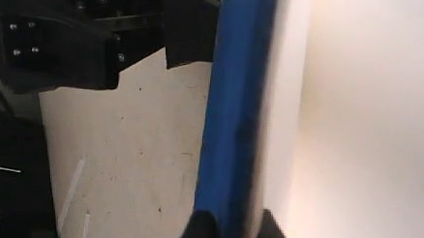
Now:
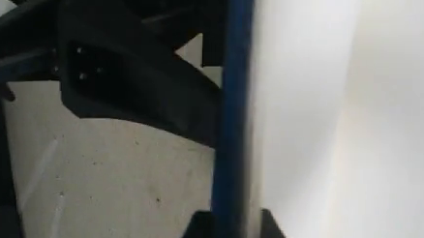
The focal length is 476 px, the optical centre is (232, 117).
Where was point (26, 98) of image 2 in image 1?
[60, 123]
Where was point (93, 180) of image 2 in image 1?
[110, 196]
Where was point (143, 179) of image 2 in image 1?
[148, 189]
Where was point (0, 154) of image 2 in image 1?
[40, 180]
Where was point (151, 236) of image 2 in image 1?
out of view
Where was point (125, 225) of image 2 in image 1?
out of view
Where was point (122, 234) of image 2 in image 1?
out of view
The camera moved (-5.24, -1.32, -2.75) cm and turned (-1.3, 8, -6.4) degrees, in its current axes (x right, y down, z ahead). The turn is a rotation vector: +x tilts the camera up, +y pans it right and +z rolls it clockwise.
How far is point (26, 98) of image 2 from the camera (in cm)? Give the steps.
Same point in image 1: (60, 123)
Lens distortion: small
With the camera's turn undone = (60, 123) rotated by (1.3, -8, 6.4) degrees = (-19, 88)
Parallax in x = -19 - 26 = -45 px
Pixels from centre = -19 - 232 = -251 px
Depth = (focal length × move right - pixels from centre × move ahead) / parallax = (476 × (-5.24) - (-251) × (-2.75)) / (-45) = (-2494.24 - 690.25) / (-45) = -3184.49 / (-45) = 70.8 cm
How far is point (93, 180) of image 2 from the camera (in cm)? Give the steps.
Same point in image 1: (110, 196)
Lens distortion: small
With the camera's turn undone = (110, 196) rotated by (1.3, -8, 6.4) degrees = (29, 170)
Parallax in x = 29 - 93 = -64 px
Pixels from centre = 29 - 232 = -203 px
Depth = (focal length × move right - pixels from centre × move ahead) / parallax = (476 × (-5.24) - (-203) × (-2.75)) / (-64) = (-2494.24 - 558.25) / (-64) = -3052.49 / (-64) = 47.7 cm
